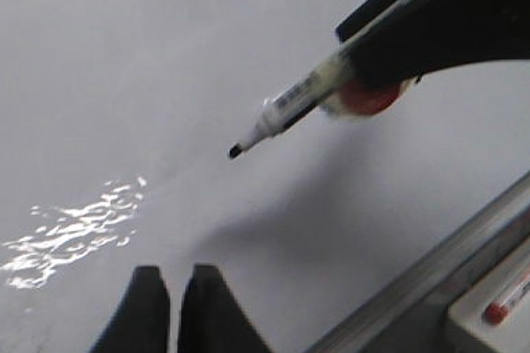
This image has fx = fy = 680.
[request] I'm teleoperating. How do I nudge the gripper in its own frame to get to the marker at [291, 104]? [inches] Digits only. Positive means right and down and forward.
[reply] (2.1, 1.1, 7.4)
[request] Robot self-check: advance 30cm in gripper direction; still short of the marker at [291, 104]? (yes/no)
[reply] no
